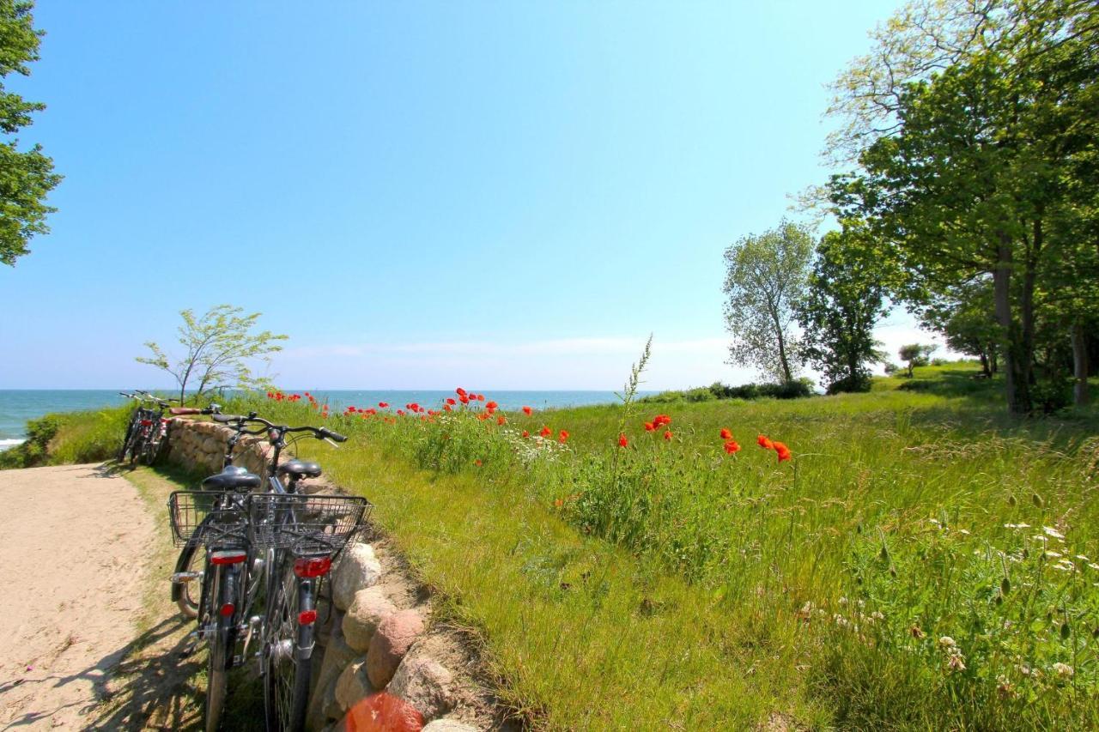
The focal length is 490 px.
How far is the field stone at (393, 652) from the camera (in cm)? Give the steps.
Edge pixels: (418, 611), (369, 682)
Actual size ~ 39.6 cm
Size in the image = sqrt((418 - 369)**2 + (682 - 611)**2) = 86 px
Depth = focal length * actual size / size in the image = 490 * 39.6 / 86 = 225.6 cm
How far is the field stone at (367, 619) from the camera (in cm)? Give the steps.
Edge pixels: (382, 588), (345, 643)
Actual size ~ 34.2 cm
Size in the image = sqrt((382 - 345)**2 + (643 - 588)**2) = 66 px
Depth = focal length * actual size / size in the image = 490 * 34.2 / 66 = 253.9 cm
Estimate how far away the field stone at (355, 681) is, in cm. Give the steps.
Edge pixels: (362, 659), (341, 710)
Actual size ~ 27.0 cm
Size in the image = sqrt((362 - 341)**2 + (710 - 659)**2) = 55 px
Depth = focal length * actual size / size in the image = 490 * 27.0 / 55 = 240.5 cm
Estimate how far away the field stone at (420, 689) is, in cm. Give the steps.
Edge pixels: (399, 664), (453, 704)
Actual size ~ 26.6 cm
Size in the image = sqrt((453 - 399)**2 + (704 - 664)**2) = 67 px
Depth = focal length * actual size / size in the image = 490 * 26.6 / 67 = 194.5 cm
